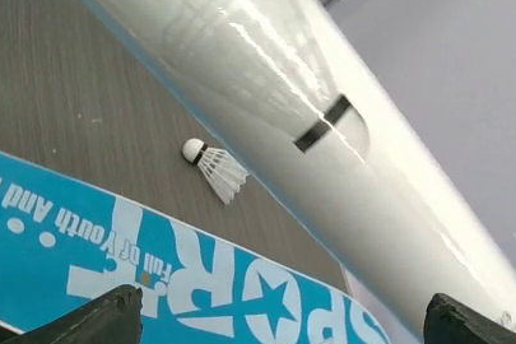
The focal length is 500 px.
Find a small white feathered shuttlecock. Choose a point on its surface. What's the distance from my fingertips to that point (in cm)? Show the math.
Where the fingertips would meet: at (279, 300), depth: about 14.9 cm
Small white feathered shuttlecock: at (223, 171), depth: about 56.5 cm
Forward = object depth - fingertip depth = 56.5 - 14.9 = 41.6 cm
Right of the fingertips: about -7.1 cm
Down from the fingertips: about -9.6 cm
Distance = sqrt(forward^2 + right^2 + down^2) = sqrt(41.6^2 + (-7.1)^2 + (-9.6)^2) = 43.3 cm
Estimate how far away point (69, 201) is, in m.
0.39
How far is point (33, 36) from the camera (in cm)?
47.0
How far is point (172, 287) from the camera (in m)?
0.45
